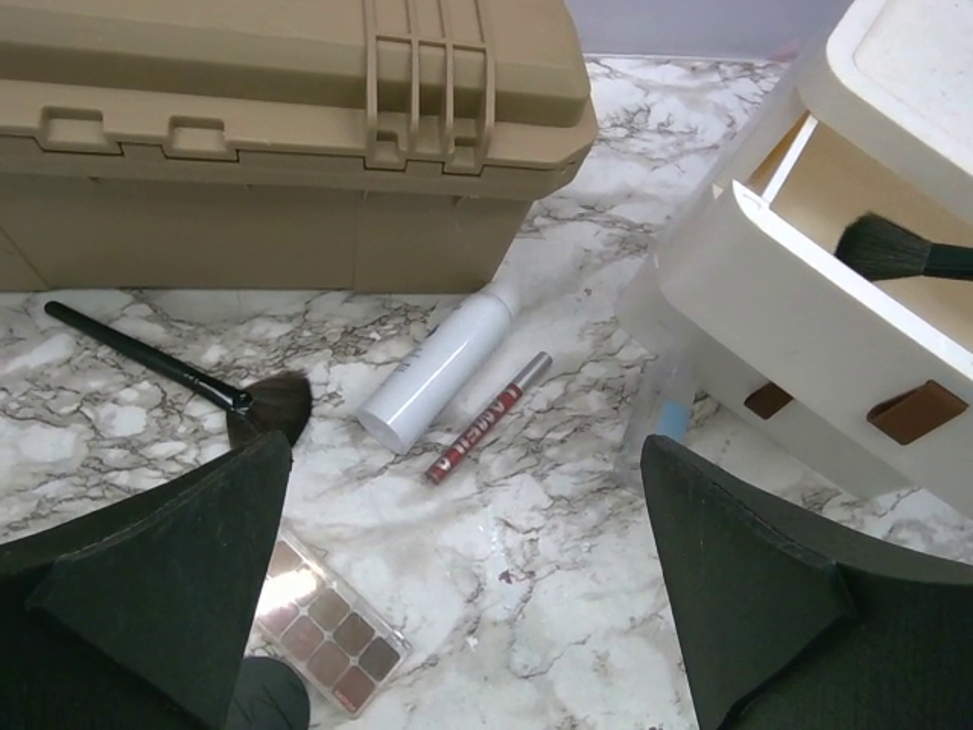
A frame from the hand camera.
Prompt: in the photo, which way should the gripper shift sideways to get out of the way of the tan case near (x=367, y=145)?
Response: Right

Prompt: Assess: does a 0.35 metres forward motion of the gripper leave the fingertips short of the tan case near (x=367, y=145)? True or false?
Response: False

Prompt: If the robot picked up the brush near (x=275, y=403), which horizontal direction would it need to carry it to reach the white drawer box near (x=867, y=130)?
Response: Right

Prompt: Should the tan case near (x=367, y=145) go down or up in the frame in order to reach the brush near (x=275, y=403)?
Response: Down

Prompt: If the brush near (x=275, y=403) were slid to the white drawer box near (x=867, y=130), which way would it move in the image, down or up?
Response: Up

